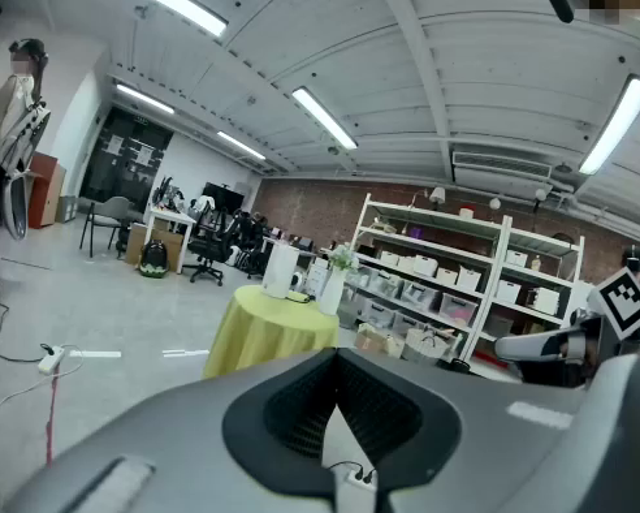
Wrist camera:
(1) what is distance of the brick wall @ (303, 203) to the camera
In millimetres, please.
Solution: 4750 millimetres
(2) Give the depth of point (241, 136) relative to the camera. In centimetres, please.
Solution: 383.6 centimetres
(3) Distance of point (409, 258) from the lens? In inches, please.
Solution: 97.4 inches
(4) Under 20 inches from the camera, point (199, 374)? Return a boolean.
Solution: False
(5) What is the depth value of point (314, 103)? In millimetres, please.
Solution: 1896 millimetres
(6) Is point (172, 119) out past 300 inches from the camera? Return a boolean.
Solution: False
